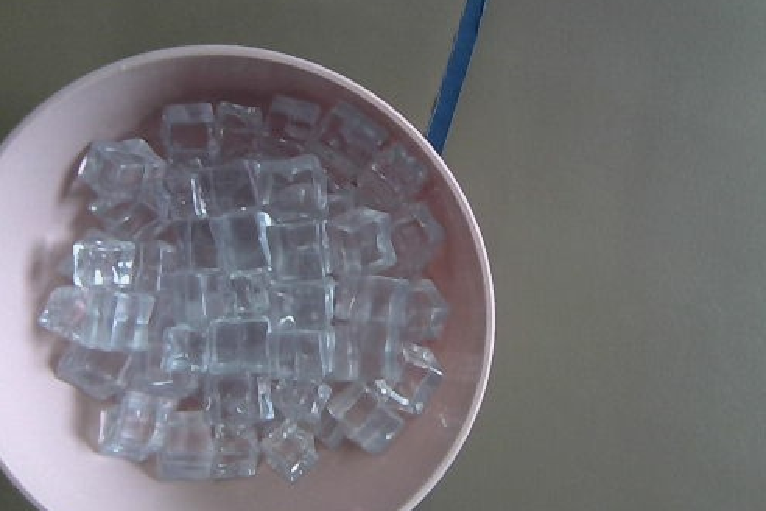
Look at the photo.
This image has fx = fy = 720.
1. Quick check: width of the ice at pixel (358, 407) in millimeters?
about 31 mm
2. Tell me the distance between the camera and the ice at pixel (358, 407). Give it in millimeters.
about 318 mm
